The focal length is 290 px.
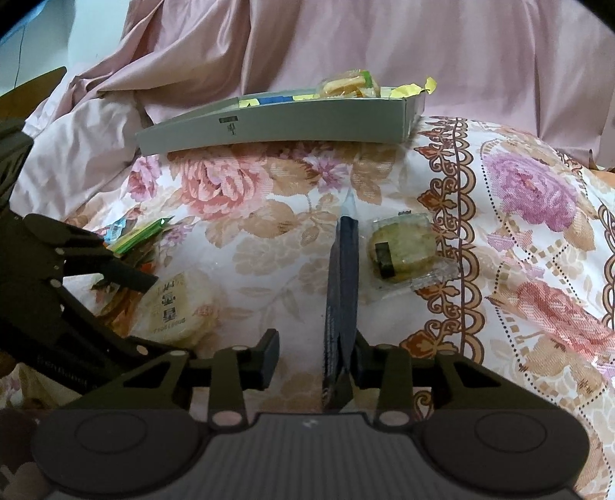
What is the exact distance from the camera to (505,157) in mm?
192

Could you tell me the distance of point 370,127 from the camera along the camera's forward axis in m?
0.20

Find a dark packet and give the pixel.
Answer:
[342, 292]

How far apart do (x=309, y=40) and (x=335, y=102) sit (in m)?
0.43

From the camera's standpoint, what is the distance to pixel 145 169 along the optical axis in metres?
0.38

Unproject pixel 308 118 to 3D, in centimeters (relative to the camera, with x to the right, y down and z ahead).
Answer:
(-0.2, -12.2, 21.3)

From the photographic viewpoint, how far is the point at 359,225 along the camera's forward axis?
24.4cm

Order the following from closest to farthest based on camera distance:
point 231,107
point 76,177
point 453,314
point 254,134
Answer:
point 453,314, point 254,134, point 76,177, point 231,107

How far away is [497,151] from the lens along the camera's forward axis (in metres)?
0.20

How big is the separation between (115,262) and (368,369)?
0.21m

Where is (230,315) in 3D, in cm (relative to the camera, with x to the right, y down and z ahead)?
(-5.7, 3.5, 19.4)

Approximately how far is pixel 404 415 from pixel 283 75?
63.5 centimetres

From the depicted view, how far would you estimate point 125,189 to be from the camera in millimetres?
415

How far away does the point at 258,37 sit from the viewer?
399 mm

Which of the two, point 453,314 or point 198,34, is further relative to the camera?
point 198,34

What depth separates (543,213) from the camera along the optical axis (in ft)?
0.55

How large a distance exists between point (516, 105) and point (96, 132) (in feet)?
2.61

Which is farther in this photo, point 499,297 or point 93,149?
point 93,149
